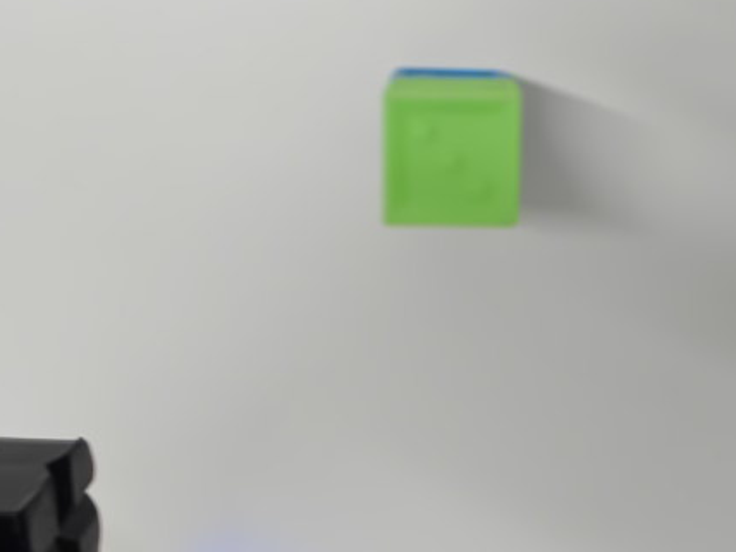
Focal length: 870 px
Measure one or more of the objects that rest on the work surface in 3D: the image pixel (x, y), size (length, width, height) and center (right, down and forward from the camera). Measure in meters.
- green cube: [453, 138], [0.055, 0.052, 0.103], [0.038, -0.063, 0.383] m

